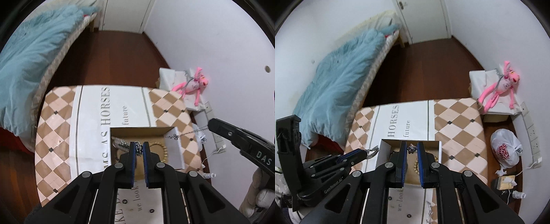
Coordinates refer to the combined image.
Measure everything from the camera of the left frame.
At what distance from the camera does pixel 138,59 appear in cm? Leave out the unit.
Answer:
123.7
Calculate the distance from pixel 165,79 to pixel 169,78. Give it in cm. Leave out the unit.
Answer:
4.2
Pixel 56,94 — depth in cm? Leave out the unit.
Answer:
28.9
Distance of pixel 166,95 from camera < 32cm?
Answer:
no
